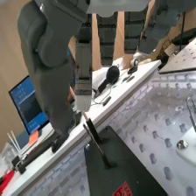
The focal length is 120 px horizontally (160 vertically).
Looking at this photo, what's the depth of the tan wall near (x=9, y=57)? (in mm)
2384 mm
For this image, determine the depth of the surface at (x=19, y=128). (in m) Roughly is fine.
2.48 m
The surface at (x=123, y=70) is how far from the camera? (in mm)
1086 mm
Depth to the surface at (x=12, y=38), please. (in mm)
2367 mm
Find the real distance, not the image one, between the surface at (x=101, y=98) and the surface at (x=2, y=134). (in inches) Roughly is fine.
104 in
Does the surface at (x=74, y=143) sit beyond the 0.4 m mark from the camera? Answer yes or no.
yes
